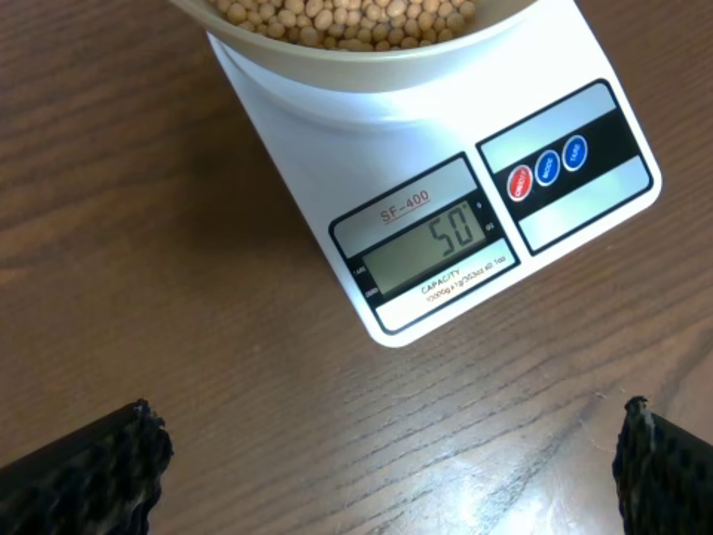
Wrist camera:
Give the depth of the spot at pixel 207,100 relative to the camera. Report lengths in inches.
8.7 in
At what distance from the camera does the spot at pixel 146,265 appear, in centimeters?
22.0 cm
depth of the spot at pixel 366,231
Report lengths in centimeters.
21.0 cm
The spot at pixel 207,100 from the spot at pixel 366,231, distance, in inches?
3.6 in
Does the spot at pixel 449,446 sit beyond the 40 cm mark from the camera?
no
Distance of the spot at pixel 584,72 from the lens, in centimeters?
20.9 cm
